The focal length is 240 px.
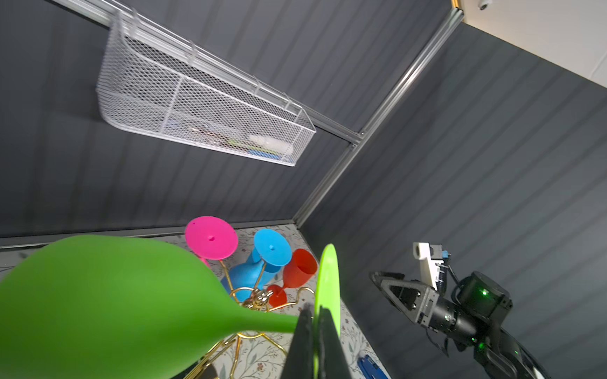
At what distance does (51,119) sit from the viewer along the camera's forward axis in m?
0.407

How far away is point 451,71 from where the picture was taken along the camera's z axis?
749 mm

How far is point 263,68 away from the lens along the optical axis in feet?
1.758

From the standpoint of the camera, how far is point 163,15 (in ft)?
1.266

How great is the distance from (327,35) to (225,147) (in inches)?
13.86

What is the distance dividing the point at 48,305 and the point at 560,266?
35.41 inches

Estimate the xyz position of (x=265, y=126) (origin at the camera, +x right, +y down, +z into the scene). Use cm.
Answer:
(-7.7, -12.2, 49.4)

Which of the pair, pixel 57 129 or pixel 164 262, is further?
pixel 57 129

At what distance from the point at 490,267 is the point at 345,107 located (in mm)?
626

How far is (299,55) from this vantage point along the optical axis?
0.559 metres

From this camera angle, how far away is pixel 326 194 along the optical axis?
3.432 feet

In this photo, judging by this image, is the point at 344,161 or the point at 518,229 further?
the point at 344,161

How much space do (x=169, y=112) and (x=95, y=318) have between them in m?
0.319

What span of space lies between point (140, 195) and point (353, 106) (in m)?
0.670

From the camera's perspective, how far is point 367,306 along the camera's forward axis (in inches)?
35.31

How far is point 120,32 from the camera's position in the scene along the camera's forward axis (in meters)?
0.315

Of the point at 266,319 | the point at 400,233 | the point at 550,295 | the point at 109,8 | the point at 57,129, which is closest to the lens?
the point at 266,319

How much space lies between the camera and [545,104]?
23.51 inches

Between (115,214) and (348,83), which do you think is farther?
(348,83)

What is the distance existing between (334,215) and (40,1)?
35.73 inches

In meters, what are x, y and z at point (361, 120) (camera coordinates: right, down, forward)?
(0.222, -0.245, 0.886)

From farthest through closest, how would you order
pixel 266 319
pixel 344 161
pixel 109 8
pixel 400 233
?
pixel 344 161 > pixel 400 233 > pixel 109 8 > pixel 266 319

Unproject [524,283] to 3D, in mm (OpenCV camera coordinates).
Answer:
(597, 236, 608)
